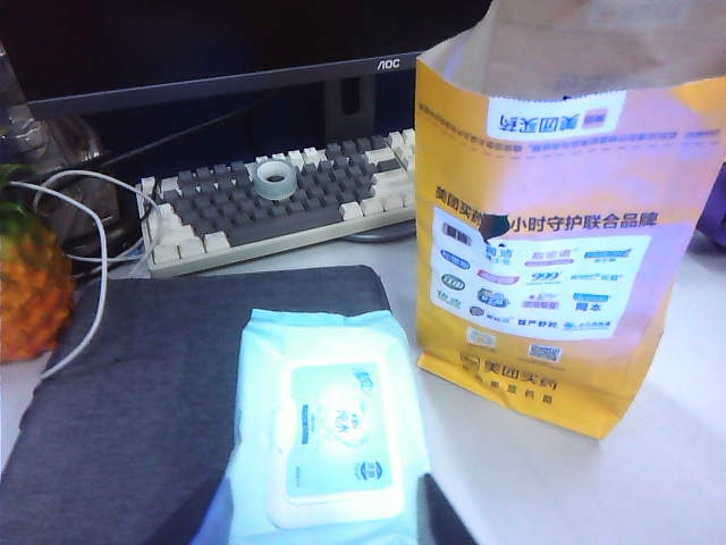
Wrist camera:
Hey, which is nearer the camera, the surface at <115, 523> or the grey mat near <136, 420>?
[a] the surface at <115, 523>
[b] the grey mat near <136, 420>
[a]
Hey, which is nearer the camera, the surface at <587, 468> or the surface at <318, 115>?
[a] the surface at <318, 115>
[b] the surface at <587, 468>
[b]
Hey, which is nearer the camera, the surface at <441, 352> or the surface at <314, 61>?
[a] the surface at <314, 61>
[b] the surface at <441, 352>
[b]
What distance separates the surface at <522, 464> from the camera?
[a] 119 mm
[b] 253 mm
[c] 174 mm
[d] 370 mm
[d]
